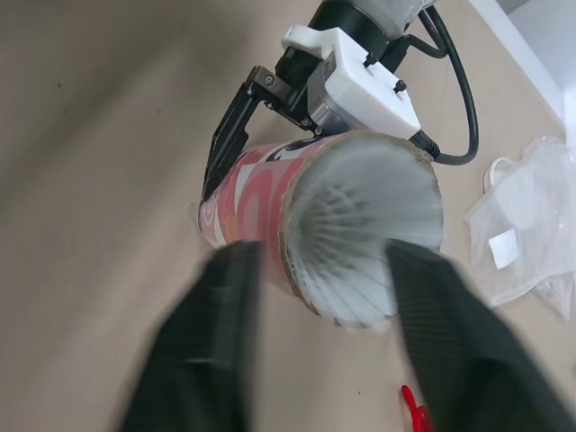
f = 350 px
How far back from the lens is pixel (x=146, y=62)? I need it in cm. 23.8 cm.
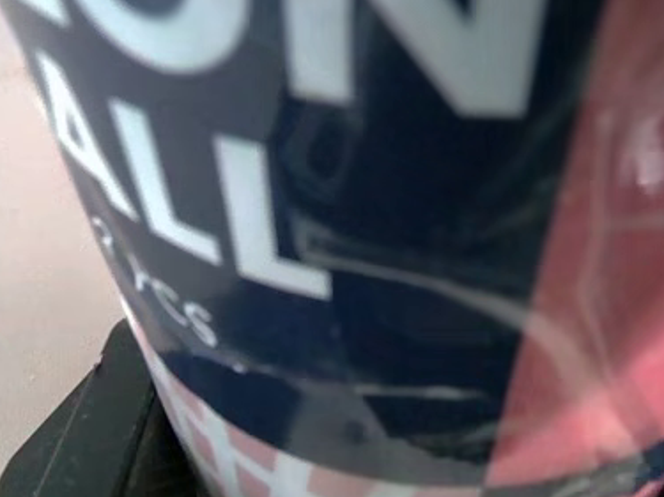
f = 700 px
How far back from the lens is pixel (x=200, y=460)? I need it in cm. 6.6 cm.
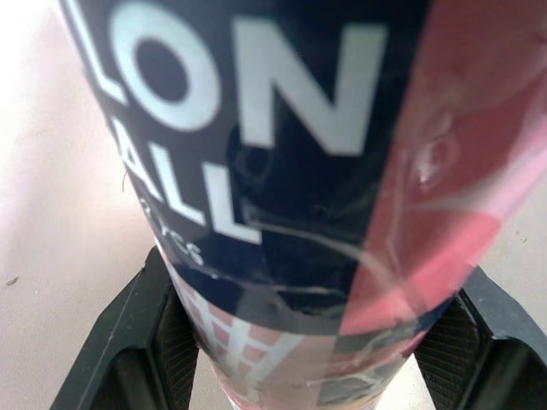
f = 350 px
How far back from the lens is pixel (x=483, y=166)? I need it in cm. 4.6 cm.
